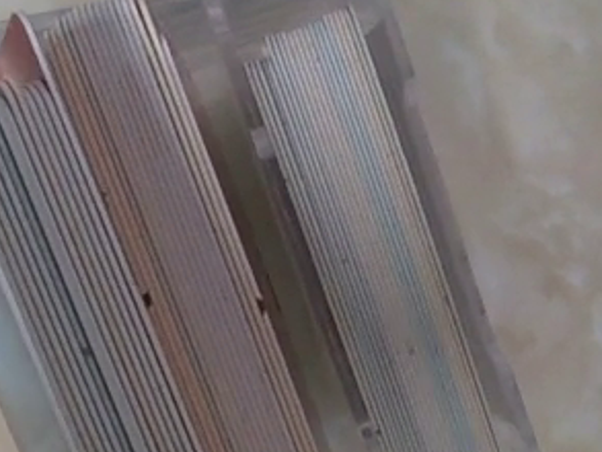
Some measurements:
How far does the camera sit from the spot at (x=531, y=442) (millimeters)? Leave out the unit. 202
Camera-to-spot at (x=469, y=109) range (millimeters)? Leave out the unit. 202
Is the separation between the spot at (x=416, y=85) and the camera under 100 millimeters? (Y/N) N
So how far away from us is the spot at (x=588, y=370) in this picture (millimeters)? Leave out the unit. 210
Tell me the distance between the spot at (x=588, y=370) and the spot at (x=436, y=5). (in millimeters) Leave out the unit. 101
